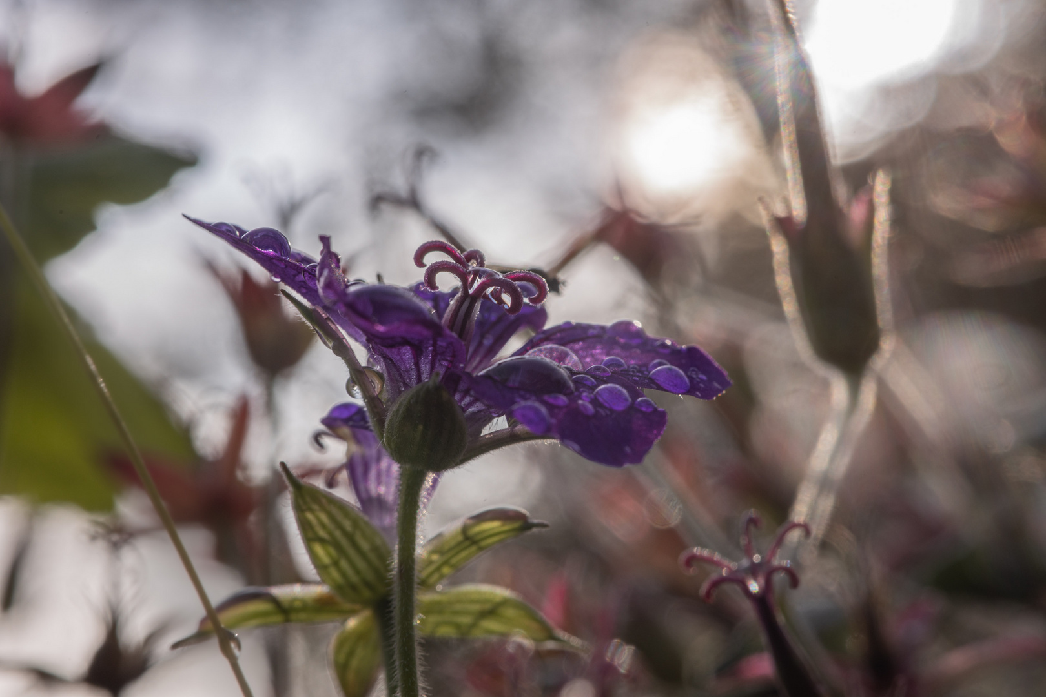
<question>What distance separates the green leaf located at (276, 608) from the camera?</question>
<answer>Close to 3.0 inches.</answer>
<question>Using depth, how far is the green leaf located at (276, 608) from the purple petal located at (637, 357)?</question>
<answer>~1.1 inches</answer>
